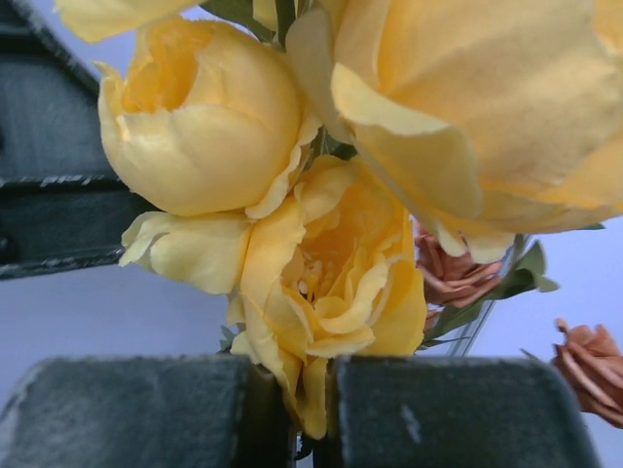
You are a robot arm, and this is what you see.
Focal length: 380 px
Question: Can you tell how much farther the camera is from the surface at 397,277 than from the surface at 209,137? (in m)
Answer: 0.021 m

Question: Which is the more distant of the surface at 172,194 and the surface at 130,353?
Answer: The surface at 130,353

Question: Given the surface at 209,271 and the surface at 456,177, return the one closer to the camera.
Answer: The surface at 456,177

Question: I need to know: is the surface at 423,96 over 0.03 m from the camera? Yes or no?
Answer: Yes

Question: How far apart, point to point, are the surface at 397,277 and the surface at 209,137? (in m)
Answer: 0.053 m

Question: Estimate the true distance between the surface at 172,194 and the surface at 456,177. (in m)
Answer: 0.054 m

